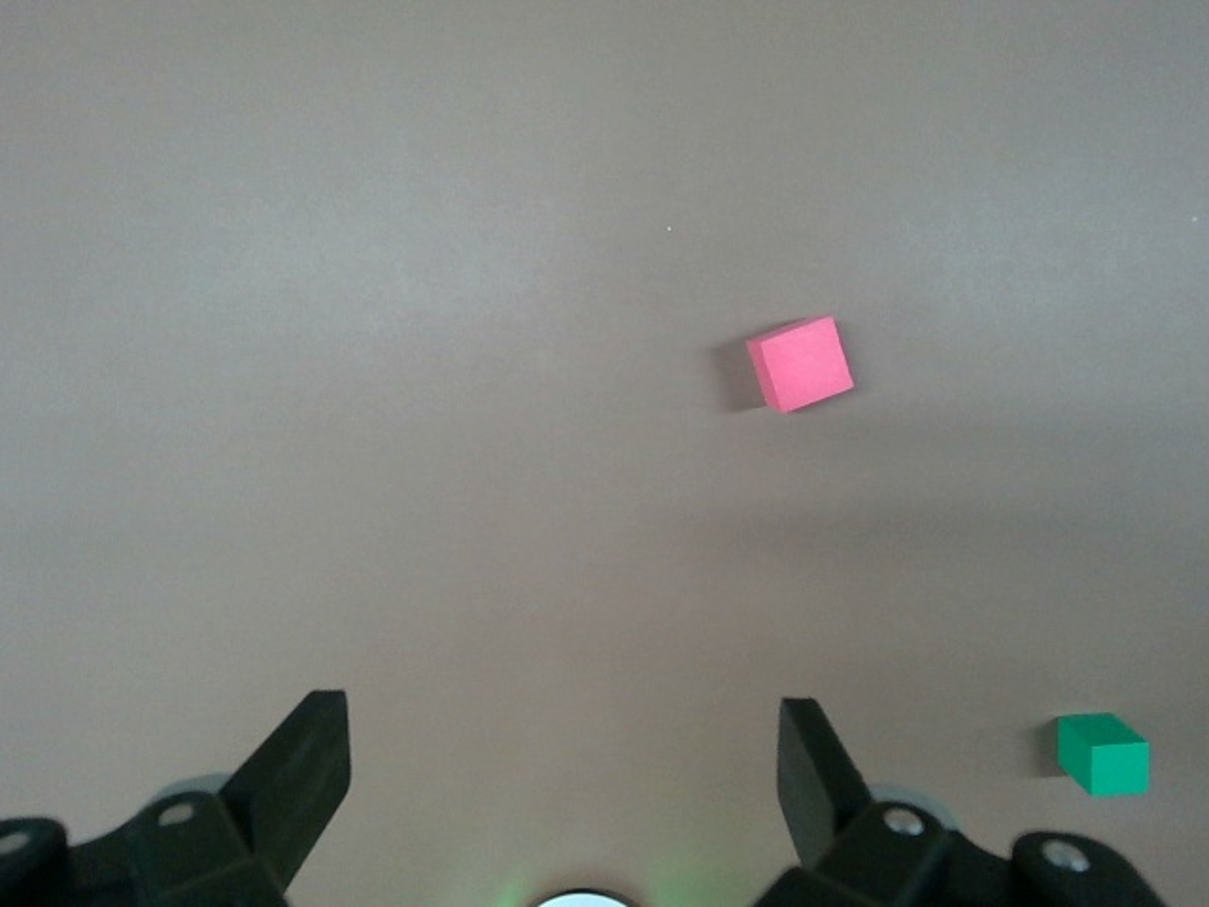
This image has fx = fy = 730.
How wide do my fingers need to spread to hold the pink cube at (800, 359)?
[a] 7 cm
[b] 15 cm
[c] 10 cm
a
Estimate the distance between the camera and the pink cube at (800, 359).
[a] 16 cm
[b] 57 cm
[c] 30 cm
b
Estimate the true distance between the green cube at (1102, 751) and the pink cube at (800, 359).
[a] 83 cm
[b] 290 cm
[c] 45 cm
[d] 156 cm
c
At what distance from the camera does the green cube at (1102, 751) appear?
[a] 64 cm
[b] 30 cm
a
